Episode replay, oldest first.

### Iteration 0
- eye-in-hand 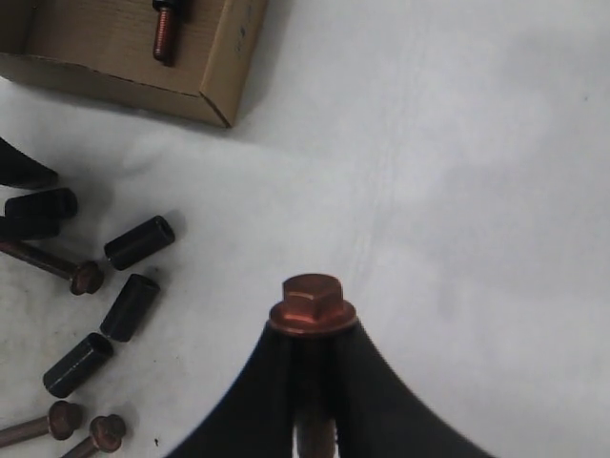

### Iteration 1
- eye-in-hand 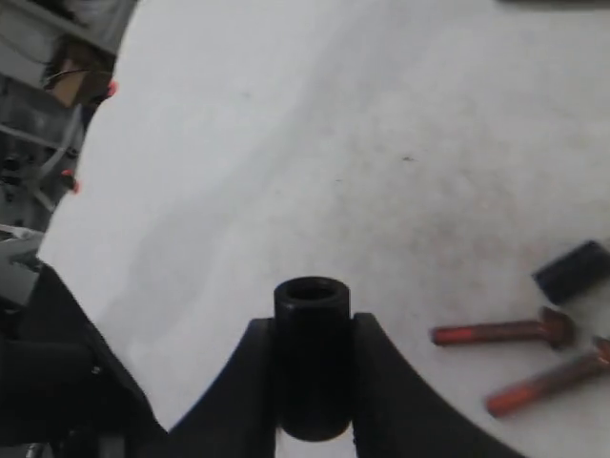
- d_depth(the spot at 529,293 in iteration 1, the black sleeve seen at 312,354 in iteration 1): 14 cm
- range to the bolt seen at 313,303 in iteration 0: 10 cm
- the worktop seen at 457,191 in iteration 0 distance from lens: 25 cm
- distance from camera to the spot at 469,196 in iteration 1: 28 cm
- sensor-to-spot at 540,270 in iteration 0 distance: 24 cm
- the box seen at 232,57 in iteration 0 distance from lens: 25 cm
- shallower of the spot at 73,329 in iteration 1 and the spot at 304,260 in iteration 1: the spot at 304,260 in iteration 1
